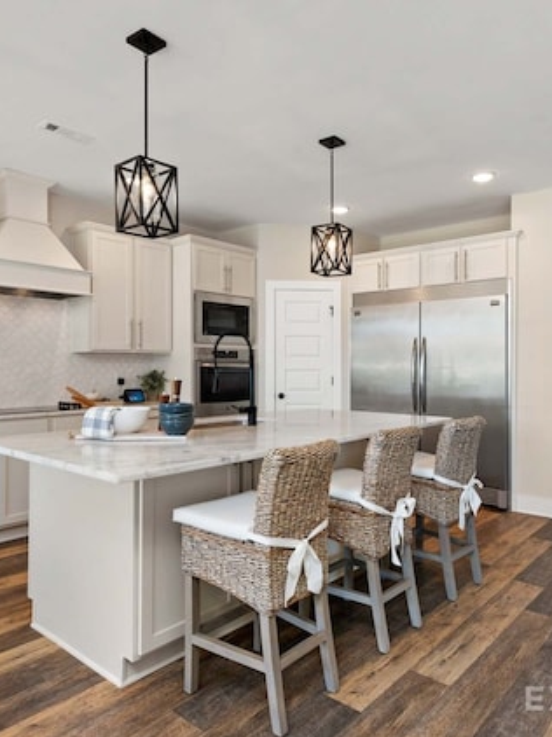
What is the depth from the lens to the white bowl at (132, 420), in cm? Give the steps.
Opposite edges: (114, 419), (147, 419)
Real span parallel to the image plane ≈ 14.8 cm
Span in the image = 147 − 114 = 33 px
Focal length ≈ 550 px
Depth = focal length × real span ÷ span in the image = 550 × 14.8 ÷ 33 = 246.7 cm
